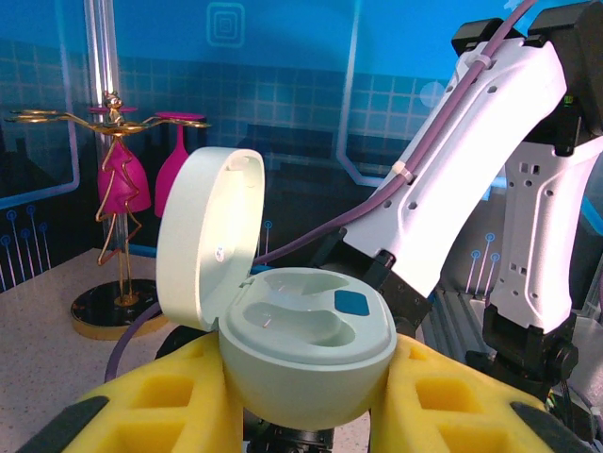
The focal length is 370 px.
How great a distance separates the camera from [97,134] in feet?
2.544

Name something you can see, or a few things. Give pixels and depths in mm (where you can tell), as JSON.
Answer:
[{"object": "charging case", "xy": [301, 349], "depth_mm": 72}, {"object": "lid", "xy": [207, 235]}]

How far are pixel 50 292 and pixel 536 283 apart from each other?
2.363ft

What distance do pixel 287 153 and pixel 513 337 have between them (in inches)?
19.89

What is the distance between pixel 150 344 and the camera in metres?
0.518

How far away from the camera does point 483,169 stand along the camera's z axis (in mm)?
242

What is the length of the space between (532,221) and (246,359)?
1.144 feet

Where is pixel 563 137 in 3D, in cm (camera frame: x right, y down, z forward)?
(20.9, -7.0, 28.9)

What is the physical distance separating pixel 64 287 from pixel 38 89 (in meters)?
0.350

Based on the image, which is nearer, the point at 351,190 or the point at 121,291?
the point at 121,291

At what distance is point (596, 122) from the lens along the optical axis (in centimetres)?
27.0

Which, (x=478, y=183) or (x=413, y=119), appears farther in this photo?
(x=413, y=119)

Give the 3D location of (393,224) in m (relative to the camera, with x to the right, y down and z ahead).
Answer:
(0.059, -0.001, 0.235)

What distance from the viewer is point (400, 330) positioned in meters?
0.215

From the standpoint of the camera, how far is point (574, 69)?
0.240 m

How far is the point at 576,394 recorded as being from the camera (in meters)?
0.505

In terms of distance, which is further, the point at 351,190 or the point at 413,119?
the point at 351,190

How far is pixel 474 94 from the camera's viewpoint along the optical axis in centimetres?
24.2
